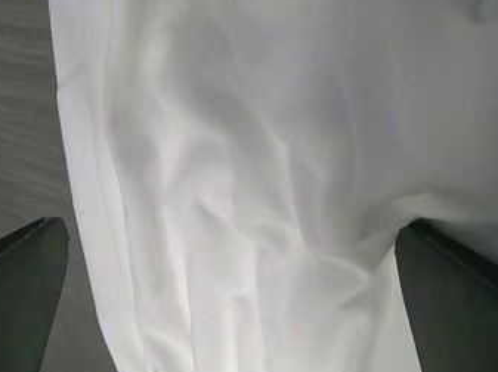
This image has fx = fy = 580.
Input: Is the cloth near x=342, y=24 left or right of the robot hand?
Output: Right.
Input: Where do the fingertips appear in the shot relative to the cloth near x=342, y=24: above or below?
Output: Below.
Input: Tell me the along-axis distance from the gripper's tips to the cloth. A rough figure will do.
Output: About 2 centimeters.
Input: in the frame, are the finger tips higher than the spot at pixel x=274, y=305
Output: Yes.
